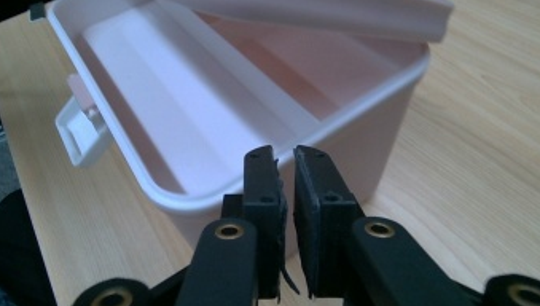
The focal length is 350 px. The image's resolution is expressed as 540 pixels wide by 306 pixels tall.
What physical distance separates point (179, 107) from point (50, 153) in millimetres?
206

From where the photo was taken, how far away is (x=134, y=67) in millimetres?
228

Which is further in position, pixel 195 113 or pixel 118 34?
pixel 118 34

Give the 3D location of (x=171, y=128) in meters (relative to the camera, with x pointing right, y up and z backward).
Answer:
(-0.056, 0.014, -0.194)

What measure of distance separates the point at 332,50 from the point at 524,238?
0.19 m

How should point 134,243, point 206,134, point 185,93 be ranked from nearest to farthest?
1. point 206,134
2. point 185,93
3. point 134,243

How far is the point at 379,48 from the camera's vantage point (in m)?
0.20

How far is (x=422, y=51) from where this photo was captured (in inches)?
6.93

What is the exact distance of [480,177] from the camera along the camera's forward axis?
0.916ft

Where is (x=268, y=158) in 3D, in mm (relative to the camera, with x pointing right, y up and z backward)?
(-1, -2, -96)

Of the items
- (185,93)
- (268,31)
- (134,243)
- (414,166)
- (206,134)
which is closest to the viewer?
(206,134)

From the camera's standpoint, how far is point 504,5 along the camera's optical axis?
40.6 centimetres

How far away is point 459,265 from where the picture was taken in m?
0.24

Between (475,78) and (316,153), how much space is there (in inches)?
12.43

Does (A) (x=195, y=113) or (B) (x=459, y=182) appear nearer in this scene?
(A) (x=195, y=113)

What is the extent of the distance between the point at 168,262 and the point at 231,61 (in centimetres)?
15.6

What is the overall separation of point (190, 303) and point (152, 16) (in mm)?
258

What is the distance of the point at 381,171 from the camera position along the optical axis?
0.809 feet

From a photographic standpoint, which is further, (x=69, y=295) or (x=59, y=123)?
(x=69, y=295)

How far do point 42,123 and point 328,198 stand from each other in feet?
1.24

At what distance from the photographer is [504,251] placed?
0.24 m

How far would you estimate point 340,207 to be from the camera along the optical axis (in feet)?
0.24

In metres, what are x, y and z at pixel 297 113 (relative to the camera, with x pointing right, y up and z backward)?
(0.013, 0.019, -0.173)
